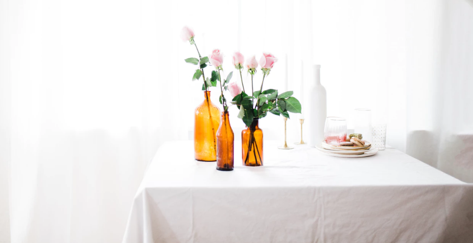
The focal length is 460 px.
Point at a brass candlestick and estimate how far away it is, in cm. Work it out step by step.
Pixel: (285, 141)
Opposite edges: (284, 117), (285, 148)
Span in the image = √((285 - 284)² + (148 - 117)²) = 31 px
Real span ≈ 13.5 cm
Distance from the camera = focal length × real span / span in the image = 460 × 13.5 / 31 = 200.3 cm
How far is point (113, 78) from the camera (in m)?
2.344
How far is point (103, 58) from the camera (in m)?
2.333
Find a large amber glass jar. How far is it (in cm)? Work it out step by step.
Pixel: (206, 130)
Opposite edges: (204, 160), (208, 91)
Span in the image = √((208 - 204)² + (160 - 91)²) = 69 px
Real span ≈ 26.6 cm
Distance from the camera = focal length × real span / span in the image = 460 × 26.6 / 69 = 177.3 cm
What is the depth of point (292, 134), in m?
2.378
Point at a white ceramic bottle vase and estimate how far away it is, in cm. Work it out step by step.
Pixel: (317, 109)
Opposite edges: (314, 146), (319, 65)
Span in the image = √((319 - 314)² + (146 - 65)²) = 81 px
Real span ≈ 34.5 cm
Distance from the camera = focal length × real span / span in the image = 460 × 34.5 / 81 = 195.9 cm
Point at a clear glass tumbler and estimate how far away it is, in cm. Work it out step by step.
Pixel: (363, 123)
Opposite edges: (360, 109), (367, 140)
Span in the image = √((367 - 360)² + (140 - 109)²) = 32 px
Real span ≈ 13.6 cm
Distance from the camera = focal length × real span / span in the image = 460 × 13.6 / 32 = 195.5 cm
